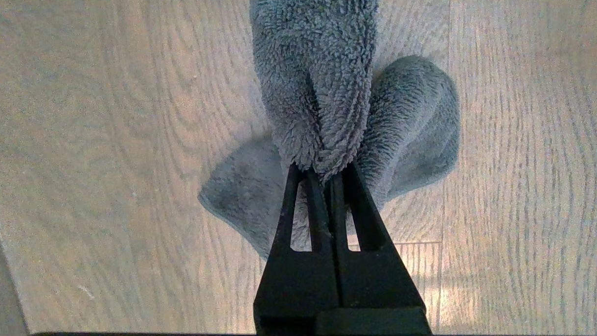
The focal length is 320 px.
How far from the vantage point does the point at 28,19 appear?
0.206m

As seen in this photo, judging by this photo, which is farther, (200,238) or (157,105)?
(200,238)

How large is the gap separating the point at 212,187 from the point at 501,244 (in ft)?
0.704

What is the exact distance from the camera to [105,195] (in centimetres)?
23.7

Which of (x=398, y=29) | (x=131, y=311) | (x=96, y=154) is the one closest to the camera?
(x=398, y=29)

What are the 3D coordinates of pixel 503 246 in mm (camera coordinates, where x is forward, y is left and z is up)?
(233, -149, -57)

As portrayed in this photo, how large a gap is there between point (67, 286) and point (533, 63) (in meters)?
0.377

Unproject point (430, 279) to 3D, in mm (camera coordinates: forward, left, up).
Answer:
(247, -102, -86)

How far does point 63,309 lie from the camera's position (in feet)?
0.863

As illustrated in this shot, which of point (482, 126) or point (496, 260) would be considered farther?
point (496, 260)

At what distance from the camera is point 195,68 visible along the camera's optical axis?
0.693 feet

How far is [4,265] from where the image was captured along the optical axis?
0.831 feet

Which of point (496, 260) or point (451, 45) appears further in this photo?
point (496, 260)

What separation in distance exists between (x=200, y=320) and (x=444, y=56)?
27.0cm

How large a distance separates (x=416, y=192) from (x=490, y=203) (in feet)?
0.170

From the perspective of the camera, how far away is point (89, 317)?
26.5cm

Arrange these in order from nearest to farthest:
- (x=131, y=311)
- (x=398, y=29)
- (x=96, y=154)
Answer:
1. (x=398, y=29)
2. (x=96, y=154)
3. (x=131, y=311)

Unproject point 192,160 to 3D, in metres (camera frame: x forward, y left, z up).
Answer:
(0.228, 0.076, 0.005)

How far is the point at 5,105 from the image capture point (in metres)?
0.221

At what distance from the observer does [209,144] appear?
225 millimetres

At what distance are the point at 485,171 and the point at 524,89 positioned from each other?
0.185 feet

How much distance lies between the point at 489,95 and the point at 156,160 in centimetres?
23.0

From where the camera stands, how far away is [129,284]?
25.6 cm
